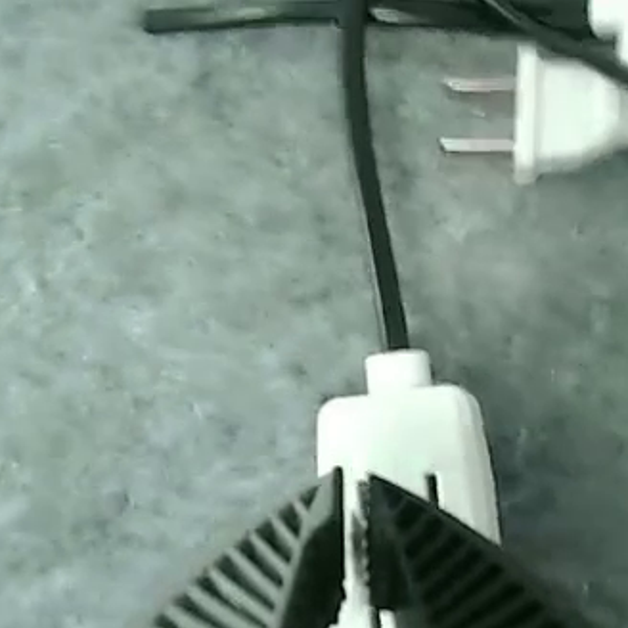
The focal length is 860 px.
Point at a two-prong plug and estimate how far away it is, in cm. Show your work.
Pixel: (575, 117)
Opposite edges: (539, 52), (568, 169)
Apparent size = sqrt((568 - 539)^2 + (169 - 52)^2) = 121 px
Actual size ≈ 2.8 cm
Depth = focal length * actual size / apparent size = 860 * 2.8 / 121 = 19.9 cm
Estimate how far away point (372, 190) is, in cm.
19.3
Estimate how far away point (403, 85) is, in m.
0.210
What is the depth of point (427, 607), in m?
0.102
